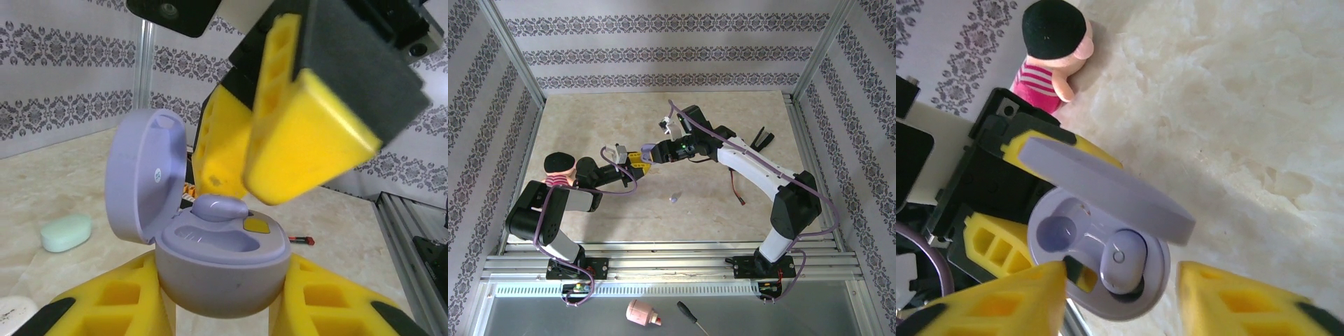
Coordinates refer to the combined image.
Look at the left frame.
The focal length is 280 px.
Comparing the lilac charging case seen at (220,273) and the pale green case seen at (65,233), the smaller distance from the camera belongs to the lilac charging case.
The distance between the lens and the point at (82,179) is 49.3 centimeters.
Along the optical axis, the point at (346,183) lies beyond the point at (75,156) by 15.8 centimeters.
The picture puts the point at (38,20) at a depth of 50.4 centimeters.
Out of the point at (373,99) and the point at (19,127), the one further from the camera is the point at (19,127).
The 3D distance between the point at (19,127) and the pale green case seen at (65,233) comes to 32.4 centimeters.
